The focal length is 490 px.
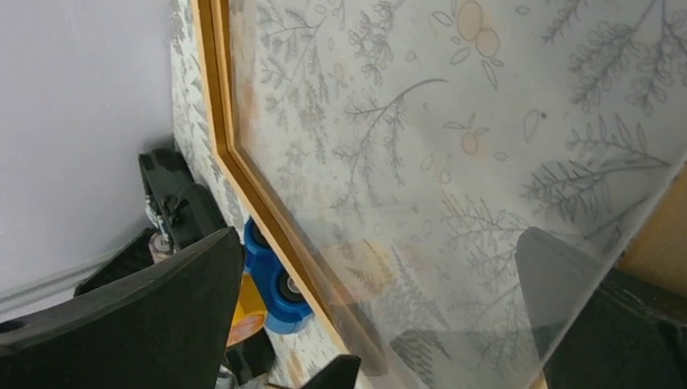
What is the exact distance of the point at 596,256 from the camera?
13.8 centimetres

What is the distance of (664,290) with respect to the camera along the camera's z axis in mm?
88

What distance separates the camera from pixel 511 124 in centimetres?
15.0

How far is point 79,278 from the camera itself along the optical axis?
0.918m

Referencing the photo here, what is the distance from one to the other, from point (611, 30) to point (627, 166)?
35mm

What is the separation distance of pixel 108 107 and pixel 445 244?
0.503 meters

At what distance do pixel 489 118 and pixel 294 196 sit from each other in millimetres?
208

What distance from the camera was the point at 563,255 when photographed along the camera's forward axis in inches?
4.41

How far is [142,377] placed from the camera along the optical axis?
0.092 meters

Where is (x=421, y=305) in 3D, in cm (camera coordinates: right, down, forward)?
(3.9, 5.5, 23.9)

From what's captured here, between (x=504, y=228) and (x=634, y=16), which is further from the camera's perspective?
(x=504, y=228)

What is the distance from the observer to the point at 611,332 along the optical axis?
8.6 centimetres

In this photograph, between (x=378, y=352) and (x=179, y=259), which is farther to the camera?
(x=378, y=352)

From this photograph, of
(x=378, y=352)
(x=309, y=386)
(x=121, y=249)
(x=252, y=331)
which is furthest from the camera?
(x=121, y=249)

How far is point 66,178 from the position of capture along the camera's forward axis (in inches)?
26.07

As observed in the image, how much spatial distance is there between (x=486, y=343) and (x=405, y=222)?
64 mm

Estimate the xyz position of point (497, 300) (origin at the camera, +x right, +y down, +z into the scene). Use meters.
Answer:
(0.060, 0.042, 0.186)

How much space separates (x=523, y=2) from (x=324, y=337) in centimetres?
32.1

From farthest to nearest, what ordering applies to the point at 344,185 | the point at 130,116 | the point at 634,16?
the point at 130,116
the point at 344,185
the point at 634,16

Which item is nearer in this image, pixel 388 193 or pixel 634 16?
pixel 634 16

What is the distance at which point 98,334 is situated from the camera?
0.258 feet

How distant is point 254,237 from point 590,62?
299mm

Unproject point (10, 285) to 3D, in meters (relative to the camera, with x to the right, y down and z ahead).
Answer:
(-0.551, 0.150, 0.850)
